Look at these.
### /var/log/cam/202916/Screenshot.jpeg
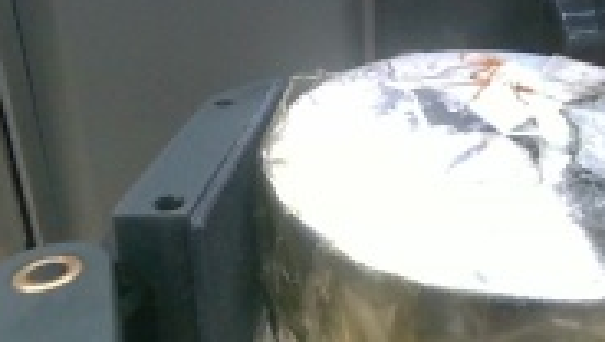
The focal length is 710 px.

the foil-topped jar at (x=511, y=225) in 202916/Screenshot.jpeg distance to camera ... 70 mm.
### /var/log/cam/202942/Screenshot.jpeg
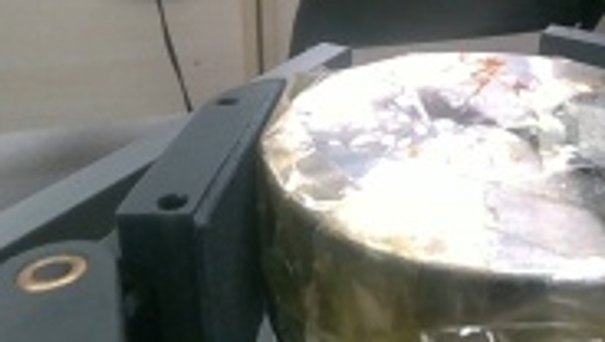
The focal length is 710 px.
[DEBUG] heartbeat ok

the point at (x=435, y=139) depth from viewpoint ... 83 mm.
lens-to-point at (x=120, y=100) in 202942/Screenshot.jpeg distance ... 1475 mm.
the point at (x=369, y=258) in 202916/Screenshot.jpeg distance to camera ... 69 mm.
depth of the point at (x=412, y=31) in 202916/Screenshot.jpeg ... 166 mm.
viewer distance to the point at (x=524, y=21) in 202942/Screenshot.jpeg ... 912 mm.
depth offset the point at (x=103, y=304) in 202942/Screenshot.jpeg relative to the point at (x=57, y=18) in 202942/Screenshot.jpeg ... -1309 mm.
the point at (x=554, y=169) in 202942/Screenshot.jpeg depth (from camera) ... 75 mm.
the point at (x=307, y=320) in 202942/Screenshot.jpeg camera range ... 77 mm.
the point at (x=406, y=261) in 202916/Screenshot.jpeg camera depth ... 68 mm.
